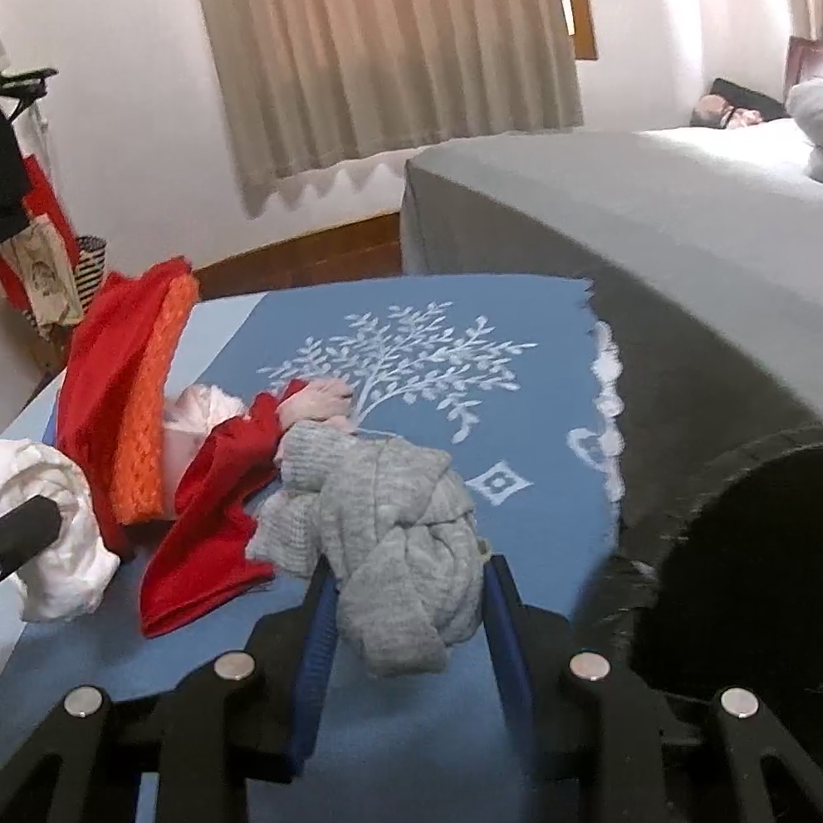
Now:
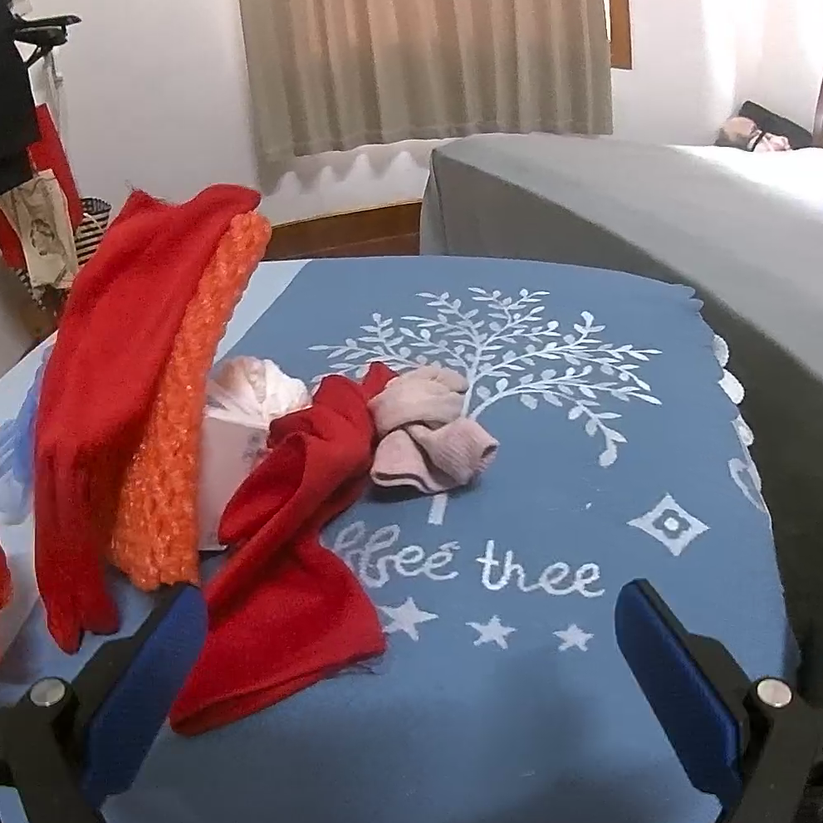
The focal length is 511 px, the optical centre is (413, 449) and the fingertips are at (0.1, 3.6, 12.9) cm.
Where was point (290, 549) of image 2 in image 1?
[221, 513]
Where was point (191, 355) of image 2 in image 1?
[148, 383]
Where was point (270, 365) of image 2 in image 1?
[214, 389]
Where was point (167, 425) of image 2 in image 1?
[133, 432]
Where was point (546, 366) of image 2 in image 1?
[432, 368]
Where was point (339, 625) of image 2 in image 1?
[245, 561]
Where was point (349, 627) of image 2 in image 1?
[251, 560]
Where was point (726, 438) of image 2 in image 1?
[581, 411]
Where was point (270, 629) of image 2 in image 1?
[204, 565]
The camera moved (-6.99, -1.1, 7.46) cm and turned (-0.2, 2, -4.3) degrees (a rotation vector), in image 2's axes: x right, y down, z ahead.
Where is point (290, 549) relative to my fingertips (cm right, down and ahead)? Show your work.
In image 1: (221, 513)
Lens distortion: too large to triangulate
Depth by eye ~ 18.2 cm
Right of the camera ~ -4.5 cm
Down from the camera ~ 3.7 cm
Offset = (right, down, depth) - fingertips = (-4.5, 3.7, 18.2) - (0.1, 3.6, 12.9) = (-4.6, 0.1, 5.3) cm
Between the fingers? no
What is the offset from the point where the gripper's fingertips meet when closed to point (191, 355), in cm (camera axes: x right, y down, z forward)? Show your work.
In image 1: (148, 383)
Lens distortion: too large to triangulate
Depth by eye ~ 15.6 cm
Right of the camera ~ -7.4 cm
Down from the camera ~ -3.1 cm
Offset = (right, down, depth) - fingertips = (-7.4, -3.1, 15.6) - (0.1, 3.6, 12.9) = (-7.5, -6.7, 2.7) cm
Between the fingers? no
